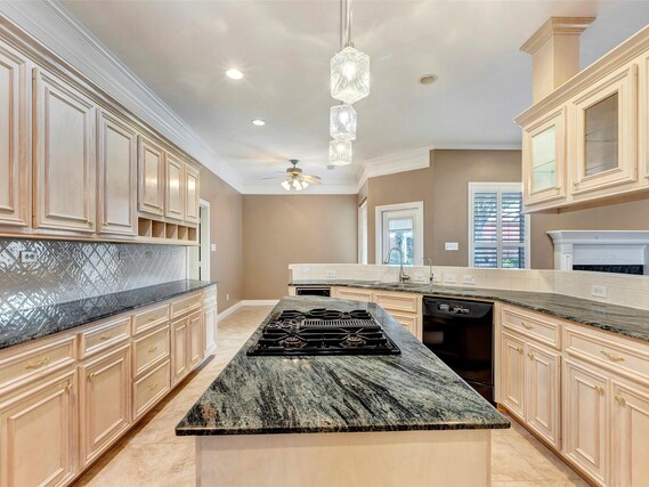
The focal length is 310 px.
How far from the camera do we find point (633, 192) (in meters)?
1.66

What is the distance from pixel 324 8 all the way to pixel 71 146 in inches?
69.8

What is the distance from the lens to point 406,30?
7.06 feet

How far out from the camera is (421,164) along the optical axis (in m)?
4.73

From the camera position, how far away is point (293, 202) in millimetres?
7073

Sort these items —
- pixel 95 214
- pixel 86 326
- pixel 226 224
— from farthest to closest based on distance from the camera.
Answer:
pixel 226 224 > pixel 95 214 > pixel 86 326

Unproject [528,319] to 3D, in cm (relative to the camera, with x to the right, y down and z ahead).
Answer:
(139, 52, 207)

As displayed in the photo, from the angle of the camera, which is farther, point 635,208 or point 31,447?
point 635,208

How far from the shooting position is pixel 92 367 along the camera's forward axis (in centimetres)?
175

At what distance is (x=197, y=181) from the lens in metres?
3.69

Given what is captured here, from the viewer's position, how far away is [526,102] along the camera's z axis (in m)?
3.22

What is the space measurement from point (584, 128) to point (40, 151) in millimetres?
3173

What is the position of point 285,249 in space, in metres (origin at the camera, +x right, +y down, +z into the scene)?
(-0.89, 0.13, 7.06)

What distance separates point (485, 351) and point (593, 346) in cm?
91

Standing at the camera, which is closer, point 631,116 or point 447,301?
point 631,116

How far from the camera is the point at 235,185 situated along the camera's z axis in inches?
251

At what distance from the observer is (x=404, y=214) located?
5006mm

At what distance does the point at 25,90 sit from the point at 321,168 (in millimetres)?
4621

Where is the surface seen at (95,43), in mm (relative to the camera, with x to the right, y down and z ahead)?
(-1698, -1480, 2297)

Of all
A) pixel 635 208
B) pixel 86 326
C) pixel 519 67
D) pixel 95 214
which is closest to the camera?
pixel 86 326

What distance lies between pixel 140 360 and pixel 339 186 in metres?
5.58

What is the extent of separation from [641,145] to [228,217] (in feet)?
18.6

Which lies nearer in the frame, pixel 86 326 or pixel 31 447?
pixel 31 447
